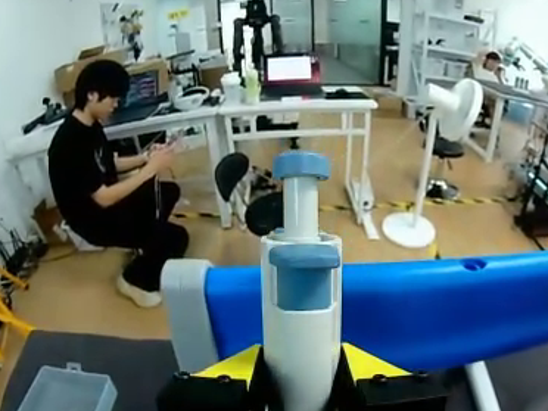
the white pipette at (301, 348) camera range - 0.3 ft
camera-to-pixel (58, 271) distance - 5.5 ft
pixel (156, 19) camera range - 15.0 ft
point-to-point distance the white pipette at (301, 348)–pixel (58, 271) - 7.1 ft
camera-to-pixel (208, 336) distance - 0.4 ft
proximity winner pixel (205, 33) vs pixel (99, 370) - Pixel (99, 370)
